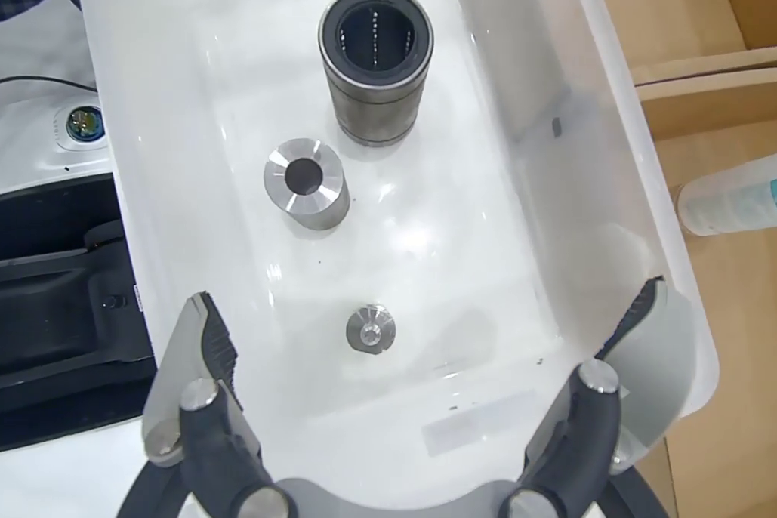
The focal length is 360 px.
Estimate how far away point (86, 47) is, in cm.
72.1
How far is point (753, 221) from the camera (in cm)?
18.9
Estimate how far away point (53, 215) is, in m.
0.463
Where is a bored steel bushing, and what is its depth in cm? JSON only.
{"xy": [374, 33], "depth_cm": 17.6}
